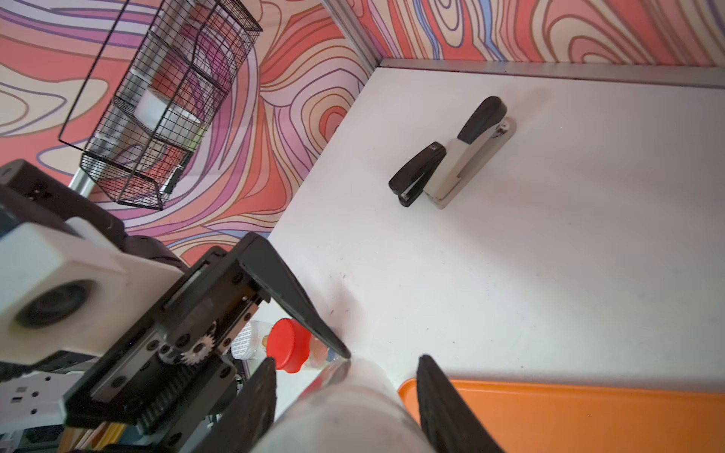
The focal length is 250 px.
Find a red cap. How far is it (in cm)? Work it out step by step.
Location: (288, 342)
Edges: (268, 339), (309, 351)
Size in pixels = sqrt((309 - 268)^2 + (351 - 339)^2) = 43 px
Real size ≈ 6.7 cm
Distance = focal length * real size / size in pixels = 250 * 6.7 / 43 = 39.0 cm
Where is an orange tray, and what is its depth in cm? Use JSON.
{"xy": [534, 417], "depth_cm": 24.5}
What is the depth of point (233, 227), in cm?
71.3
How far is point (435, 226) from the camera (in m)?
0.390
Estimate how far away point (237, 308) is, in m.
0.187
